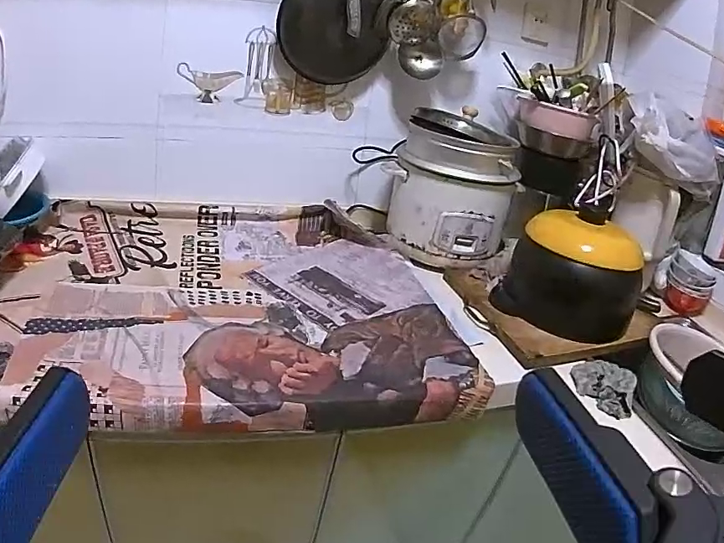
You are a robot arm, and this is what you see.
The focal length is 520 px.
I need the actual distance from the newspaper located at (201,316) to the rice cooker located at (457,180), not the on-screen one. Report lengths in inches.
around 19.4 in
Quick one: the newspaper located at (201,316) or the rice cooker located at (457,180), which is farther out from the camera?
the rice cooker
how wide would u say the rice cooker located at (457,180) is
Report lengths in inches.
around 9.4 in
